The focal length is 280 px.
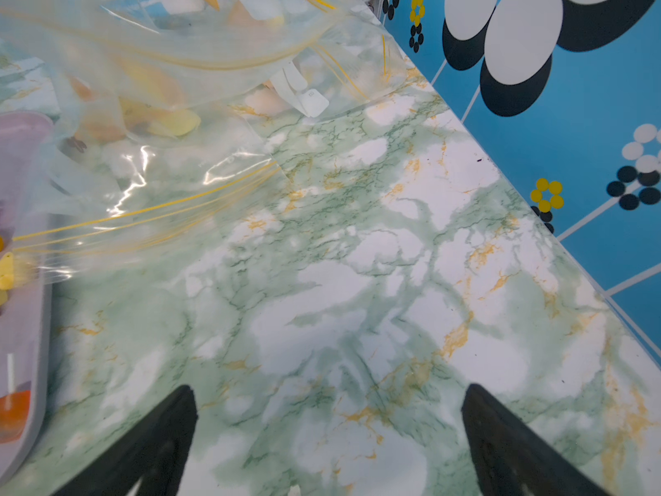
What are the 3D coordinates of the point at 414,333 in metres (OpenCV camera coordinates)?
(0.056, 0.053, 0.187)

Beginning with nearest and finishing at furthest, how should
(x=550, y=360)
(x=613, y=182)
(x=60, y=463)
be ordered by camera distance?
(x=60, y=463)
(x=550, y=360)
(x=613, y=182)

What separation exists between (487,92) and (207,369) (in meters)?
0.37

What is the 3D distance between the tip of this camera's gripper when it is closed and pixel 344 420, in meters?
0.08

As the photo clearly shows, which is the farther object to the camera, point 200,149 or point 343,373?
point 200,149

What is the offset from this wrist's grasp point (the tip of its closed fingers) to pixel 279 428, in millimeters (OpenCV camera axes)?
(-26, 46, 60)

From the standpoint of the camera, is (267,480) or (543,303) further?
(543,303)

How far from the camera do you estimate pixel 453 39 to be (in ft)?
1.09

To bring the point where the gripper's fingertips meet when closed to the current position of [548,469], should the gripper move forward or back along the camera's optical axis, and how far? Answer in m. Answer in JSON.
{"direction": "back", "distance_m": 0.031}

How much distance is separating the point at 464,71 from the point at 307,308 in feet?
1.06

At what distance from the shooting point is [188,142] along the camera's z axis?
0.798ft

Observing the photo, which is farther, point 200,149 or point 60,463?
point 200,149

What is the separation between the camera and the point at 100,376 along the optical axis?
15.8 centimetres

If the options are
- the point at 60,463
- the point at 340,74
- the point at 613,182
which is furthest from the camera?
the point at 340,74

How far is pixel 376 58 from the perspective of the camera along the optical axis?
0.32m

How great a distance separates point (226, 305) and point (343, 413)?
97 mm

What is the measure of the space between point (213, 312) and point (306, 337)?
0.06m

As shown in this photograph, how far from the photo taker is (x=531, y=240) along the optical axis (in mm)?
229

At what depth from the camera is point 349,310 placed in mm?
190

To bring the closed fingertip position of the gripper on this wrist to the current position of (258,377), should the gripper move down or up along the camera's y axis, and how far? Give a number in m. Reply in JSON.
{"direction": "down", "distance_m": 0.024}

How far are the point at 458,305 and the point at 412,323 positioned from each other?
37 mm

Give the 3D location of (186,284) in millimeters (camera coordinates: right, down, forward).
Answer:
(-100, 23, 188)

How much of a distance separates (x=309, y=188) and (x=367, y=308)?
0.11 m

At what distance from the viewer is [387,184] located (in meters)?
0.24

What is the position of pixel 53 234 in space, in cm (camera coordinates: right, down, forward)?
(-19.6, -0.9, 18.9)

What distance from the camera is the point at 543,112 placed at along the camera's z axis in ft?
0.87

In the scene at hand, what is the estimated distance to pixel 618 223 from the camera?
24.1cm
